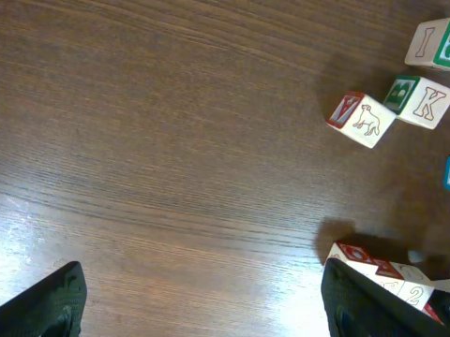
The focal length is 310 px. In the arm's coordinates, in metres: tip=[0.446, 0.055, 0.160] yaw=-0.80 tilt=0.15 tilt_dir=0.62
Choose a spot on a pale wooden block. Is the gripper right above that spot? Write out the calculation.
Pale wooden block: at (362, 120)
Going straight down, the gripper lands at: (201, 149)
Gap right in the picture ≈ 0.116 m
Gap up in the picture ≈ 0.029 m
Picture right, in the arm's axes = (cos(yaw), sin(yaw)) = (cos(-0.80), sin(-0.80)) = (0.697, -0.717)
Picture up, in the arm's axes = (-sin(yaw), cos(yaw)) = (0.717, 0.697)
Move = gap right * picture right + gap up * picture up = 0.116 * (0.697, -0.717) + 0.029 * (0.717, 0.697) = (0.102, -0.063) m
New position = tip + move = (0.446, 0.055) + (0.102, -0.063) = (0.548, -0.008) m
Distance to move = sqrt(0.102^2 + (-0.063)^2) = 0.120 m
Lined up (within 0.02 m)? 0.120 >= 0.02, so no
